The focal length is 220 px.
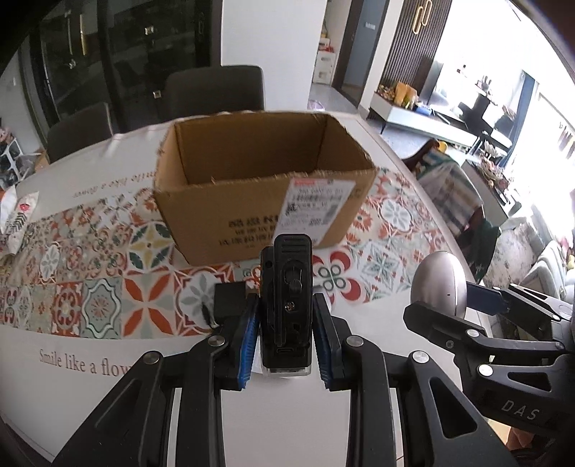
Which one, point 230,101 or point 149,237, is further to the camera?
point 230,101

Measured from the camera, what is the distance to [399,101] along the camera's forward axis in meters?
1.78

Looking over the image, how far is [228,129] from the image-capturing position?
0.27 m

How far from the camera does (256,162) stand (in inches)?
13.26

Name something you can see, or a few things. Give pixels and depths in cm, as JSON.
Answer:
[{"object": "open cardboard box", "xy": [259, 183], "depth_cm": 19.2}, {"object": "egg", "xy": [438, 284], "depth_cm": 10.9}]

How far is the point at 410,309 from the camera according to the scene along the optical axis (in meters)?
0.11

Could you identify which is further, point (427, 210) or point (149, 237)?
point (427, 210)

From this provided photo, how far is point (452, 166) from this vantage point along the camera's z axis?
0.45 metres

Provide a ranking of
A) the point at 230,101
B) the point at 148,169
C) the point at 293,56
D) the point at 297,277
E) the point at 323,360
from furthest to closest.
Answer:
the point at 293,56, the point at 230,101, the point at 148,169, the point at 297,277, the point at 323,360

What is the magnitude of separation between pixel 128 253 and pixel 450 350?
405 mm

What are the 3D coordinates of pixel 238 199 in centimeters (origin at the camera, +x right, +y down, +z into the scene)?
(-4.4, -4.2, 20.3)

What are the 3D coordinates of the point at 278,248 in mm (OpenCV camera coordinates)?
(-3, 2, 105)

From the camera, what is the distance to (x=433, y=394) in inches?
1.96

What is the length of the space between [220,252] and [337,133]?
23.1cm

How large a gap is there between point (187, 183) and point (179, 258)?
124 millimetres

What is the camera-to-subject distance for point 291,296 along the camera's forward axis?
100 mm

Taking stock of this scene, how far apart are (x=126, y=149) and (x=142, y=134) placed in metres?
0.07

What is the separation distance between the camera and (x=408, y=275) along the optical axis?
13.06 inches
